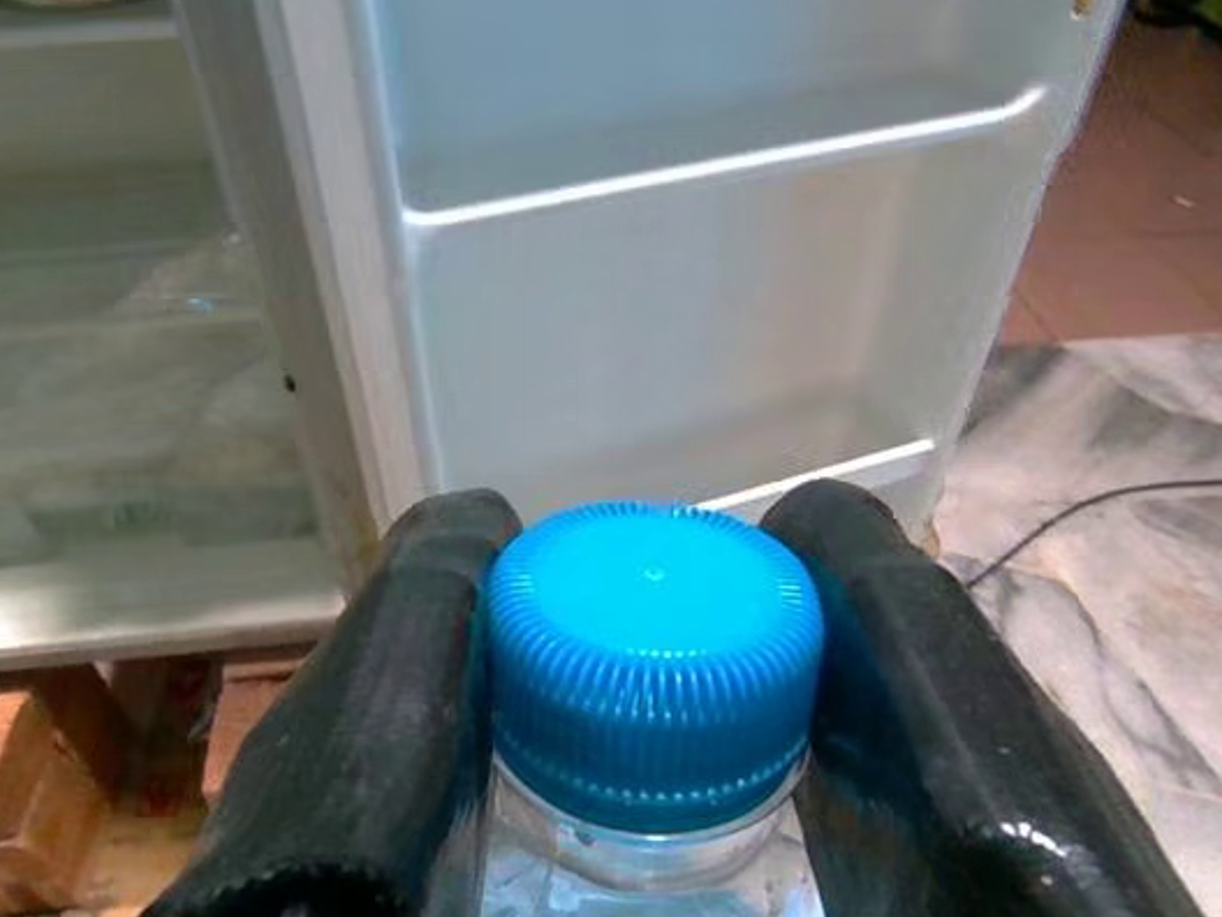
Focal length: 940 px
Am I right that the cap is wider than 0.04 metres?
nope
